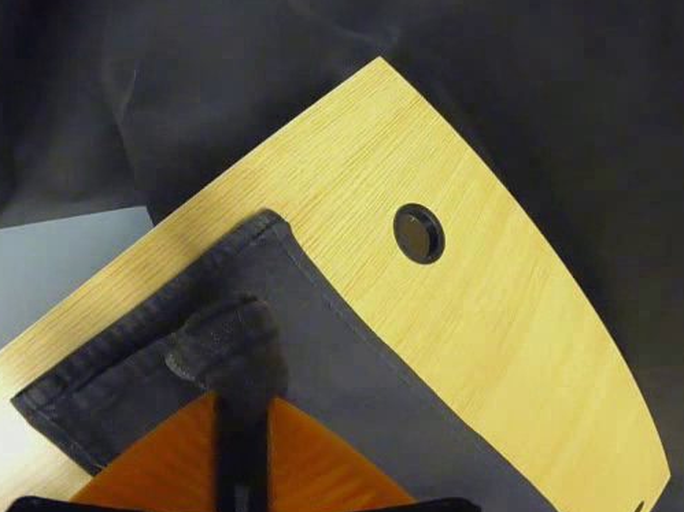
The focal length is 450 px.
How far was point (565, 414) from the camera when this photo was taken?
399mm

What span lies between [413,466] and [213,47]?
0.569m

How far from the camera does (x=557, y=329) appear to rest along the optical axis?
1.379 ft

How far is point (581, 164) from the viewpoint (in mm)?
418

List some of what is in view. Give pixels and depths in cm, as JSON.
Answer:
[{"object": "jeans", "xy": [326, 351], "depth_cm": 26.9}, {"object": "wooden bench", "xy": [506, 325], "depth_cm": 37.5}]

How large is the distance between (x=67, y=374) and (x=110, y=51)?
0.528 m

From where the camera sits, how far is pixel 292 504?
8.3 centimetres

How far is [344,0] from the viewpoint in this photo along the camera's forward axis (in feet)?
1.365

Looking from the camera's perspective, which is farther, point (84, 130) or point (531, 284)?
point (84, 130)

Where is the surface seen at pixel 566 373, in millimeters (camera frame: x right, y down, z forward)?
(247, 145, 413)

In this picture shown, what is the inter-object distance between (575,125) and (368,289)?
301 mm

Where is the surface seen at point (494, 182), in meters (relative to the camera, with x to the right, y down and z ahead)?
(0.159, -0.080, 0.427)

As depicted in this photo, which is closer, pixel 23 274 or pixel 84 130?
pixel 84 130

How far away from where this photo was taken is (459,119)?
1.541 ft

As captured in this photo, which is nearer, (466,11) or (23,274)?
(466,11)

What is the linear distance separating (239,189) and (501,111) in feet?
1.072

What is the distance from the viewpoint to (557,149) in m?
0.425

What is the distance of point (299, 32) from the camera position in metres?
0.469
